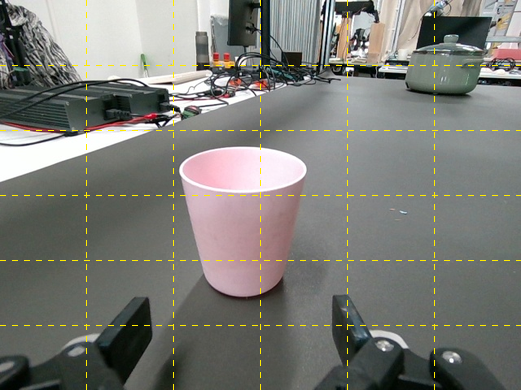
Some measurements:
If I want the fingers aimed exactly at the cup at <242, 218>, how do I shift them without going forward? Shift 0 mm left and 51 mm up.
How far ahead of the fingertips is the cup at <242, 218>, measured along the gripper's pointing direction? Approx. 9 mm.
